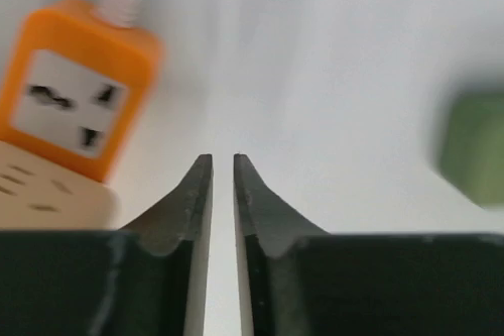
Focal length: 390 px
(1) Tell me which of the beige block @ (1, 196) and the orange socket cube @ (72, 99) is more distant from the lens.
Solution: The orange socket cube.
(2) Quick one: is the orange socket cube @ (72, 99) under 0.02 meters wide?
Solution: No.
